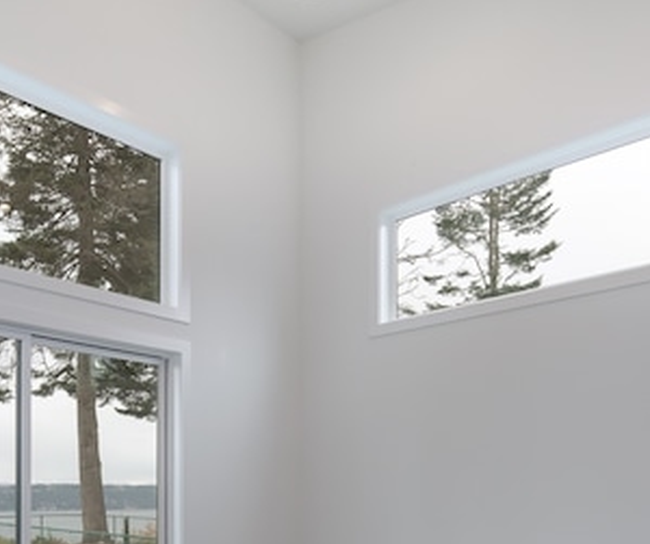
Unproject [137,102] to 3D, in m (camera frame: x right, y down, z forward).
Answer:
(-1.19, -1.06, 5.15)

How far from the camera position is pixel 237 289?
18.7 feet

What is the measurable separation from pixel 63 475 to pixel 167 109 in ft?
8.08

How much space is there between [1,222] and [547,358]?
129 inches

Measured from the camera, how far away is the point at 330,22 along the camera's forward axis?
641cm

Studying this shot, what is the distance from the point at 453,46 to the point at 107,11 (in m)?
2.32

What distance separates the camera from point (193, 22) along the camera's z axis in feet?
18.7

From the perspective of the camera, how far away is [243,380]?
221 inches

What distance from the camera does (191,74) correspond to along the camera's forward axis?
5.61 metres

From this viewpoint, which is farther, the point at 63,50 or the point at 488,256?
the point at 488,256

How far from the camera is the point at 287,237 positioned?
624 cm

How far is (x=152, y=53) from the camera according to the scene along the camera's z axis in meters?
5.34

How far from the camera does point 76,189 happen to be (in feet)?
15.9

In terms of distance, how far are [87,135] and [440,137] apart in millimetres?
2366

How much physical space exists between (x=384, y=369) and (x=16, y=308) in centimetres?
260

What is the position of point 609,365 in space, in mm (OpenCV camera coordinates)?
(1569, 546, 4833)

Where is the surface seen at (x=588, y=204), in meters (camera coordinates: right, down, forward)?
(1.53, -0.37, 5.24)

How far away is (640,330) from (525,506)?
1.19 m

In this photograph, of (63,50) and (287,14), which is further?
(287,14)

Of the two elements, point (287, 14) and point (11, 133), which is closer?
point (11, 133)

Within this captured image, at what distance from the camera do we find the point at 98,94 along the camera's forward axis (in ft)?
16.0
